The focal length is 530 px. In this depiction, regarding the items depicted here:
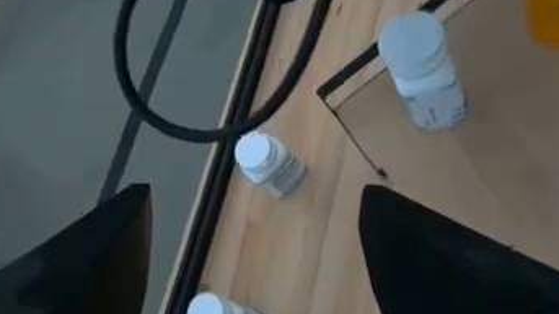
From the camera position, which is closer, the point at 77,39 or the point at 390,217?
the point at 390,217

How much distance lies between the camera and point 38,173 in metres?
2.069

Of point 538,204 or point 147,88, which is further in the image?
point 147,88

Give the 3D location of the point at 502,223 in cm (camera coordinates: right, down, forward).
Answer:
(13.6, 4.1, 34.7)

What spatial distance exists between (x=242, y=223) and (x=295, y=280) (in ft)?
0.301

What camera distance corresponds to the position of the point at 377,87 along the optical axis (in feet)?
1.368

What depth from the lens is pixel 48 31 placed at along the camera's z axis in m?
2.465

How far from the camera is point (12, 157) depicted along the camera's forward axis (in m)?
2.187

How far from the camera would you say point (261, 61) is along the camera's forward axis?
26.23 inches

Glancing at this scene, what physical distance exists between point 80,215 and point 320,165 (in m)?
1.526

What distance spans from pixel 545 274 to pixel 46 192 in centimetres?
215.9

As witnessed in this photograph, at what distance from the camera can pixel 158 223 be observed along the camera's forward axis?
5.641 feet

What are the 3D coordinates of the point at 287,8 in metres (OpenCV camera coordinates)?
(0.009, -0.195, 0.687)

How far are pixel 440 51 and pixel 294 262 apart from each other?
11.86 inches

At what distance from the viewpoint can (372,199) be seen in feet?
0.345

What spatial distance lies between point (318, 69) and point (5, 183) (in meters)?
1.939

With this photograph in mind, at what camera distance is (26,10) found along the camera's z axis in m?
2.639

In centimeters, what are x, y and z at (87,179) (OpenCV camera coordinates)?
(-73.1, 8.7, 193.8)

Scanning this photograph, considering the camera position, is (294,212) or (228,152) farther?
(228,152)

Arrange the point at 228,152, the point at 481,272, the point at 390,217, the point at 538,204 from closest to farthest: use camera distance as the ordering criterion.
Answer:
the point at 481,272 → the point at 390,217 → the point at 538,204 → the point at 228,152

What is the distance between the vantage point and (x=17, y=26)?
2.610m

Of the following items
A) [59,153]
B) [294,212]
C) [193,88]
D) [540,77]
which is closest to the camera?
[540,77]

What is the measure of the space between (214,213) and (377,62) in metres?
0.280
